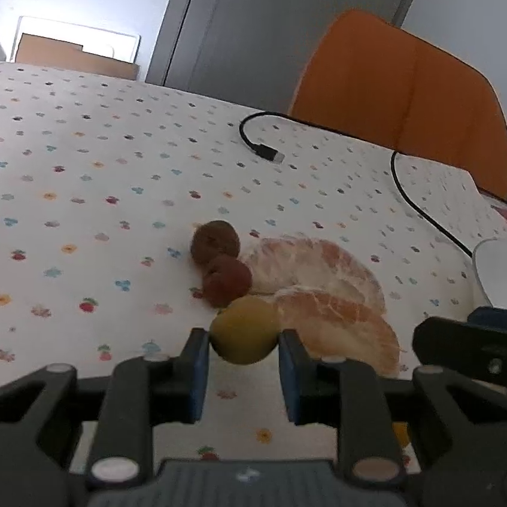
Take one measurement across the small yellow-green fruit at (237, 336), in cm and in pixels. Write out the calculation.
True size: about 2.6 cm
Opposite edges: (216, 351), (276, 311)
Size in pixels = sqrt((276 - 216)^2 + (351 - 311)^2) = 72 px
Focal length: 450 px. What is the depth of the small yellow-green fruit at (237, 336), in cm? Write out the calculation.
Distance = focal length * true size / size in pixels = 450 * 2.6 / 72 = 16.2 cm
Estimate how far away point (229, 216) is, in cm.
28.2
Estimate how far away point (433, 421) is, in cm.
7.6
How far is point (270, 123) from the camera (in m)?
0.458
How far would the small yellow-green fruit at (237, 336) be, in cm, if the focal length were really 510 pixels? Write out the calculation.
Distance = focal length * true size / size in pixels = 510 * 2.6 / 72 = 18.4 cm
